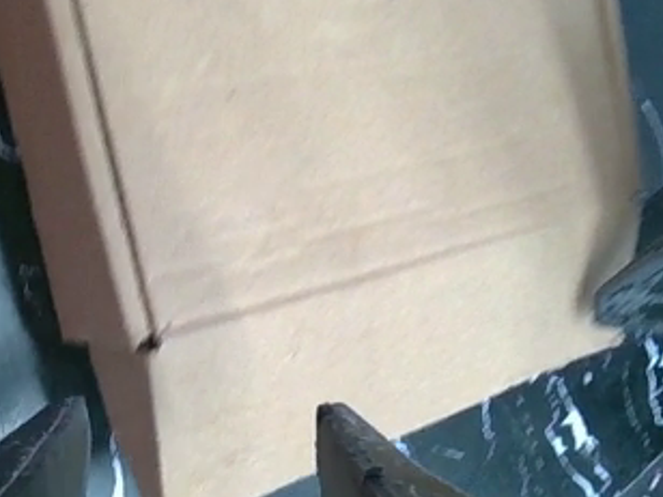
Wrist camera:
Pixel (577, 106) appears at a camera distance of 27.0 cm.
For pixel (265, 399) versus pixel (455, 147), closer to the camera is pixel (265, 399).
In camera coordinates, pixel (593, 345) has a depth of 28.5 cm.
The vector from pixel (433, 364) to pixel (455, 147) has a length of 6.0 cm.
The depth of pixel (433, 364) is 23.7 cm.
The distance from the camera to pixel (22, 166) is 21.4 cm.
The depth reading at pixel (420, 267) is 22.9 cm.
